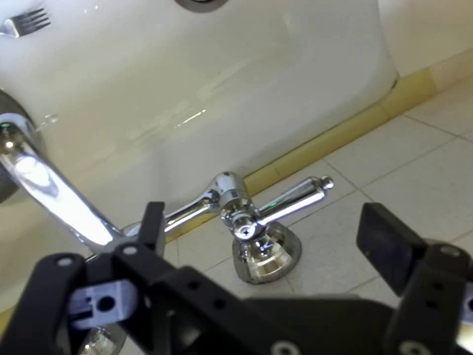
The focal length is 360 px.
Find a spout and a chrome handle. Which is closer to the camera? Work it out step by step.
Spout: at (37, 176), depth ≈ 23.2 cm
Chrome handle: at (309, 191), depth ≈ 25.9 cm
Comparison: 23.2 < 25.9
Closer: spout
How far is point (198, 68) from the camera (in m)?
0.57
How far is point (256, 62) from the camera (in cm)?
57.4
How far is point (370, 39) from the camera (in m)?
0.44
